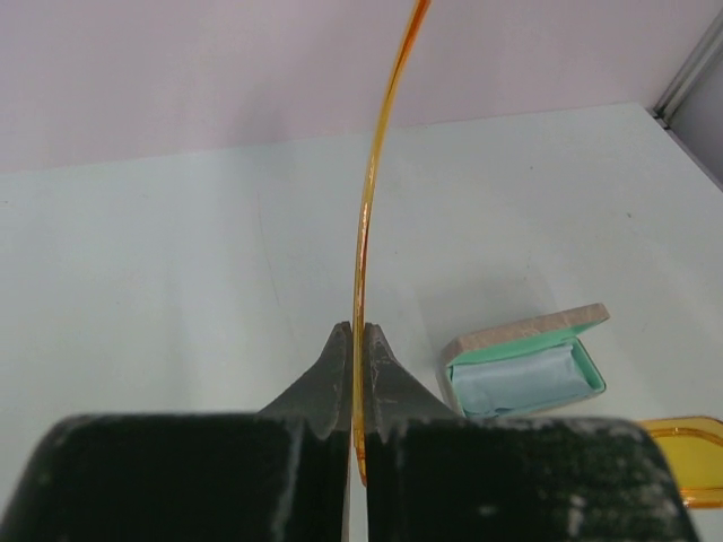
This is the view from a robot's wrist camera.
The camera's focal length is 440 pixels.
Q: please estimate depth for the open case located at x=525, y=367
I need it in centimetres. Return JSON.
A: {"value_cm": 47.3}
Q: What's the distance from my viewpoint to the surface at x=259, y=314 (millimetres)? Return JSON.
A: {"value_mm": 496}
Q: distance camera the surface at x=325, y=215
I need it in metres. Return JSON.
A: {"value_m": 0.582}
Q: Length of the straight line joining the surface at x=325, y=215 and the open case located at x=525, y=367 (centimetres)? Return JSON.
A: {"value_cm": 30.7}
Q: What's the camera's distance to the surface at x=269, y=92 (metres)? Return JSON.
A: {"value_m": 0.577}
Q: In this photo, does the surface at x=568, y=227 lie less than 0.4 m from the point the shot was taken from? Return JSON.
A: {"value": false}
